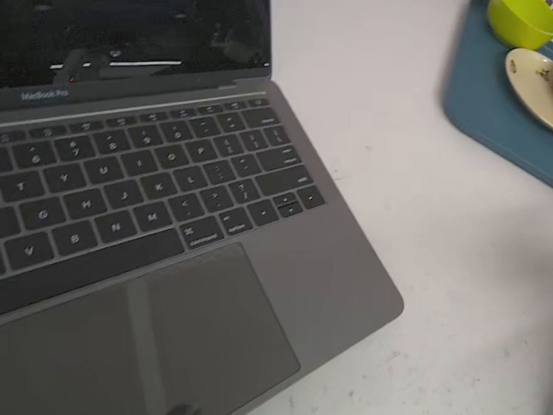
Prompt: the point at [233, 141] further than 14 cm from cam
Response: Yes

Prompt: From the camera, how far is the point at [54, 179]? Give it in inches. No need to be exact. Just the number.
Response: 11

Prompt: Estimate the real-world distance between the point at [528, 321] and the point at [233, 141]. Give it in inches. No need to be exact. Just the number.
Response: 11

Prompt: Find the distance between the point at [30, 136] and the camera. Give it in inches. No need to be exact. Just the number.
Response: 12

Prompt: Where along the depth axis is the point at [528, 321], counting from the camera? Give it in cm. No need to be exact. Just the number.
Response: 33

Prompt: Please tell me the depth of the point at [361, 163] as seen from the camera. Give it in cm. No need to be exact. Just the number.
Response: 37

